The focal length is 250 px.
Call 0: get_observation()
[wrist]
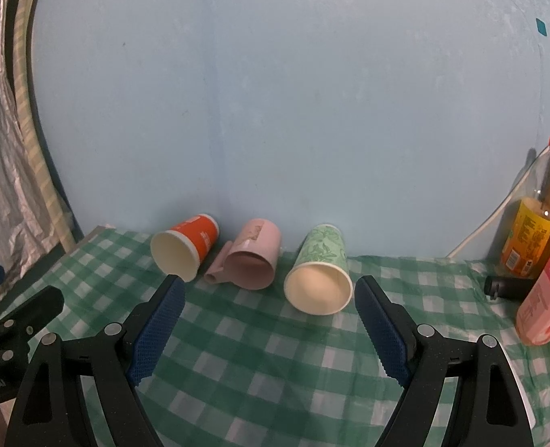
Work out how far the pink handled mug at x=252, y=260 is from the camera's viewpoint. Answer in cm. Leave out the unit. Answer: 38.2
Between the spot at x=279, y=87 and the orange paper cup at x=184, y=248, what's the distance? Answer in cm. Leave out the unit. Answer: 26.4
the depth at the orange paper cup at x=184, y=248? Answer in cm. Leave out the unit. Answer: 34.5
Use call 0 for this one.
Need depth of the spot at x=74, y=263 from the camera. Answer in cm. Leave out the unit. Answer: 38.9
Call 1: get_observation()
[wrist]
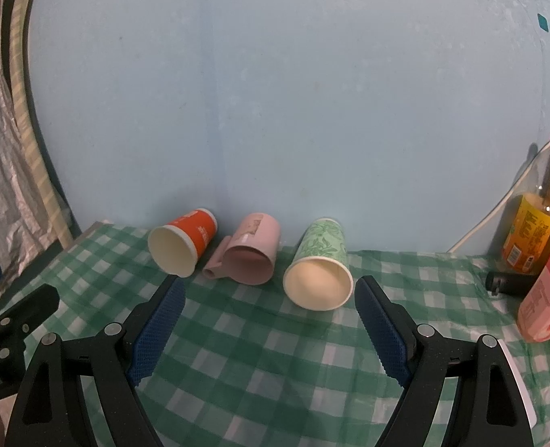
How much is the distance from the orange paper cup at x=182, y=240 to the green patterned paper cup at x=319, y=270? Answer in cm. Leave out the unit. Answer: 20.3
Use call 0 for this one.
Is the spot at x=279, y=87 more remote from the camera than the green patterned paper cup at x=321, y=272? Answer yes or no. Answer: no
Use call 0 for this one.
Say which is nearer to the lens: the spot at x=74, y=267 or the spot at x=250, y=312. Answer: spot at x=250, y=312
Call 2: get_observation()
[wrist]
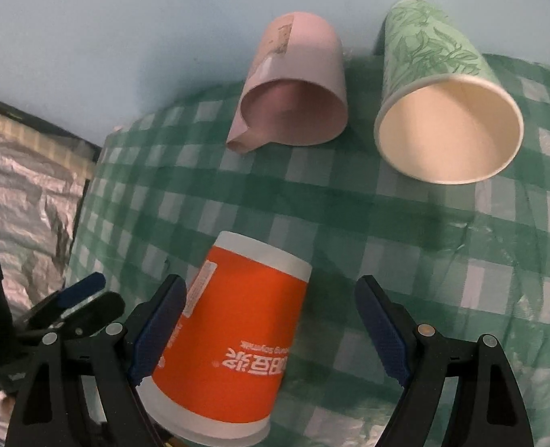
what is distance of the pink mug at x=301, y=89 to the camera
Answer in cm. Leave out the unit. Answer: 17.1
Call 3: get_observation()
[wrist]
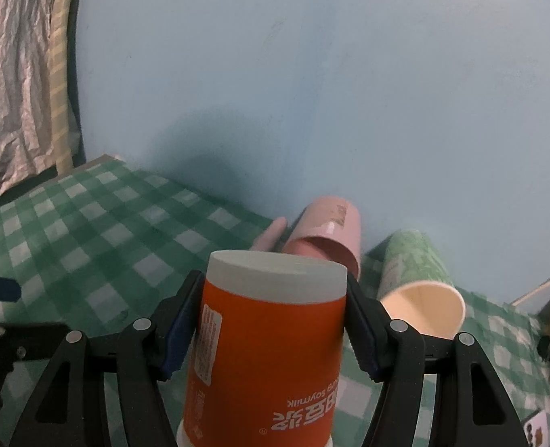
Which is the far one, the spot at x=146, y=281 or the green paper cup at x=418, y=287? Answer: spot at x=146, y=281
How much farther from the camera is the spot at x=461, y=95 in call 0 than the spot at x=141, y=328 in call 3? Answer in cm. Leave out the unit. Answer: 17.6
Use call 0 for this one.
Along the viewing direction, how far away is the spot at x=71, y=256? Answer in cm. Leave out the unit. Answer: 40.6
